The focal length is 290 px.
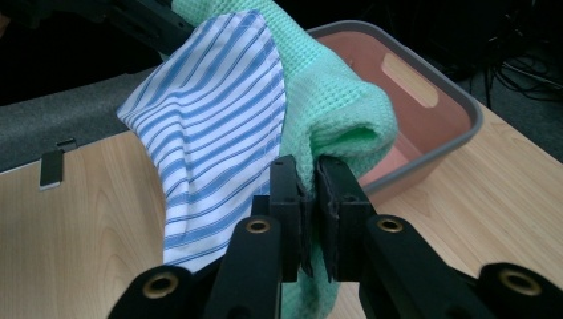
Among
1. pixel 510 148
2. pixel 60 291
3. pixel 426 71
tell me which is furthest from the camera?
pixel 510 148

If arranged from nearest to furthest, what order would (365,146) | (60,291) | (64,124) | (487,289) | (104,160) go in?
(487,289), (365,146), (60,291), (104,160), (64,124)

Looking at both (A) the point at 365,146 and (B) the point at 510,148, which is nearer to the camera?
(A) the point at 365,146

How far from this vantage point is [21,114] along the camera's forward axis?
4.115 ft

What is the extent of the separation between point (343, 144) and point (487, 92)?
5.589 feet

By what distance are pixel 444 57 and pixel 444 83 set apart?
1429mm

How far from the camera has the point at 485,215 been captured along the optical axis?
0.962 ft

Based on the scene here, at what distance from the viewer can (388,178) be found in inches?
8.33

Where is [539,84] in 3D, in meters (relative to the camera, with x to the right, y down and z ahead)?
(1.334, -0.385, 1.478)

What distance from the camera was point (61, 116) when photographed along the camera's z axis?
1.250 meters

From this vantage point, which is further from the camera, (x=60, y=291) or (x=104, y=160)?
(x=104, y=160)

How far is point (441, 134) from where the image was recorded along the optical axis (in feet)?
0.972

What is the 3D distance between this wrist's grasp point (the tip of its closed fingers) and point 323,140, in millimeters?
21

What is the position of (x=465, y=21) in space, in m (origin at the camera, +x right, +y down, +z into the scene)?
(0.814, -0.606, 1.264)

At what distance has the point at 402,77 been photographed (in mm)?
320

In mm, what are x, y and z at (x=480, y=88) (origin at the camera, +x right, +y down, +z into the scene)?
(1010, -359, 1453)

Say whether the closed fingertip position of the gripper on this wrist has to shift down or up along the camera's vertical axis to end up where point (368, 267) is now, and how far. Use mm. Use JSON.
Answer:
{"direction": "down", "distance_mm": 20}

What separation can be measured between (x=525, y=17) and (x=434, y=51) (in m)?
0.396

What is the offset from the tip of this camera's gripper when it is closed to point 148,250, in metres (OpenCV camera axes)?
(-0.132, 0.078, 0.154)

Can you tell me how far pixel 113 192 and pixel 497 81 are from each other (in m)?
1.822

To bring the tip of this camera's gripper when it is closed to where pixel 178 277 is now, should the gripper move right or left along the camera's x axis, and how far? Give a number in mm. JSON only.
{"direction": "left", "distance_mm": 29}

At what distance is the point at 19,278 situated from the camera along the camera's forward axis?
0.823 ft

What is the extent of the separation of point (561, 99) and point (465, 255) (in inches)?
66.73

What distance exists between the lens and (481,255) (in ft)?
0.883

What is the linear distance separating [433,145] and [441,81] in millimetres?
67

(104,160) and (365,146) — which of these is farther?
(104,160)

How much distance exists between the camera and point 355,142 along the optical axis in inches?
3.80
